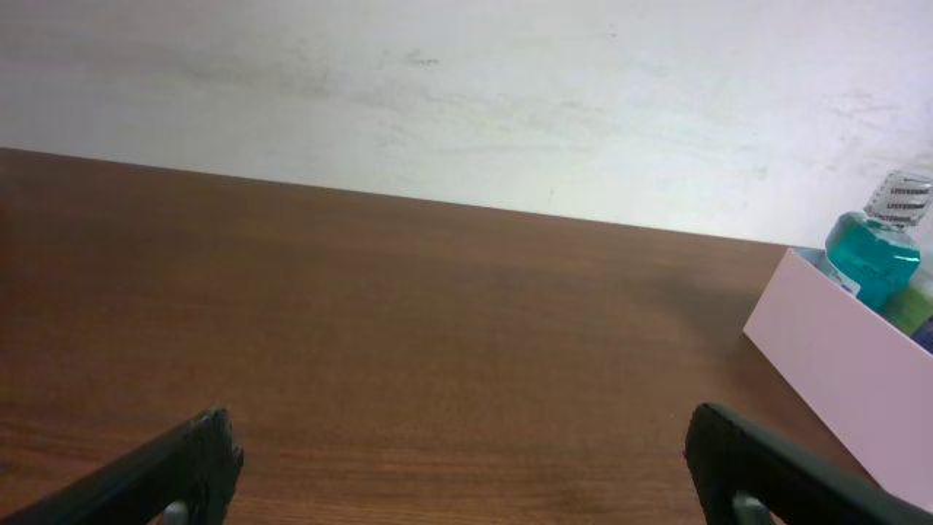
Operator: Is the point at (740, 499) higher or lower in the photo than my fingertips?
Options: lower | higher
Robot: lower
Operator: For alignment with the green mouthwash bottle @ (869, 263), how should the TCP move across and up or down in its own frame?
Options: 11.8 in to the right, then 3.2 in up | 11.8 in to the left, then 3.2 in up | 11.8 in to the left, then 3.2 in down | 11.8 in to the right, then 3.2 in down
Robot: 11.8 in to the right, then 3.2 in down
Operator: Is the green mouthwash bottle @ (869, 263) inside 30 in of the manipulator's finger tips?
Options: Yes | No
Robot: Yes
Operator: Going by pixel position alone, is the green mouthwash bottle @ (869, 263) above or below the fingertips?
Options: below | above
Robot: above
